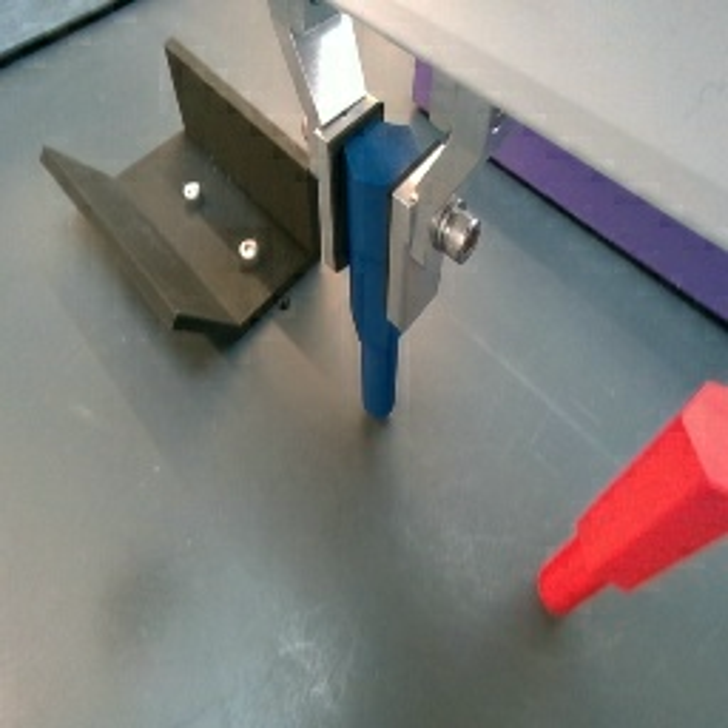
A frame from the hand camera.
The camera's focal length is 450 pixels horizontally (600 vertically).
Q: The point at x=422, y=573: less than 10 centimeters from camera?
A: No
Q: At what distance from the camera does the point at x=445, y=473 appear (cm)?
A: About 19.7 centimeters
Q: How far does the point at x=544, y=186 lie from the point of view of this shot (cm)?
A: About 26.6 centimeters
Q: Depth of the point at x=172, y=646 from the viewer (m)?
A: About 0.167 meters
